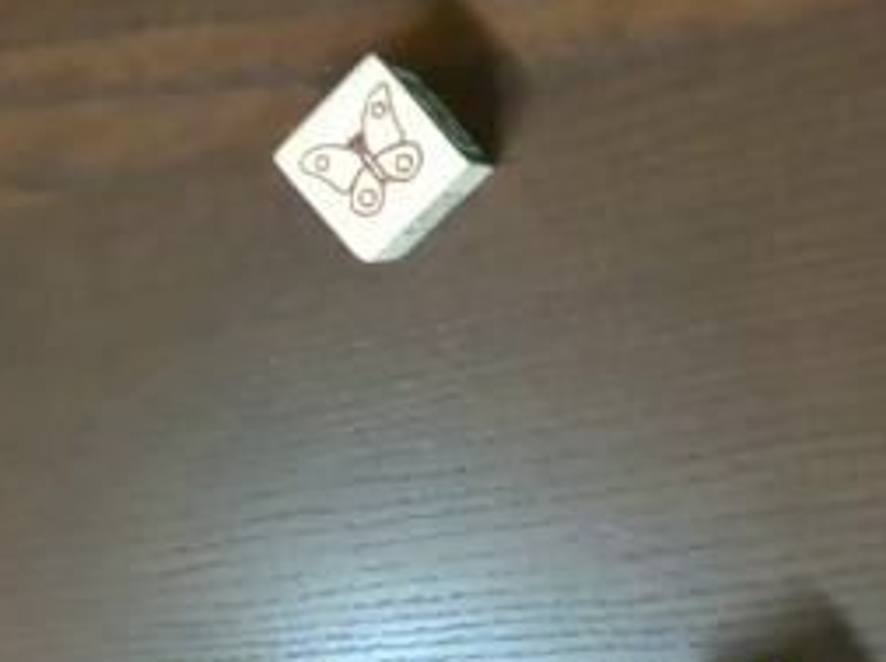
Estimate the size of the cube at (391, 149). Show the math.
Real size ≈ 3.3 cm
Edges: (320, 216), (440, 104)
Size in pixels = sqrt((440 - 320)^2 + (216 - 104)^2) = 164 px
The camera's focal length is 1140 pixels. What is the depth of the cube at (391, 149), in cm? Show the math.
Depth = focal length * real size / size in pixels = 1140 * 3.3 / 164 = 22.9 cm
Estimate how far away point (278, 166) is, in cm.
23.9
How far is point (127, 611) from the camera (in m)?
0.30
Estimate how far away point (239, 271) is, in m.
0.27
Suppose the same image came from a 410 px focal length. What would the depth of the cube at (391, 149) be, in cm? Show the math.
Depth = focal length * real size / size in pixels = 410 * 3.3 / 164 = 8.2 cm
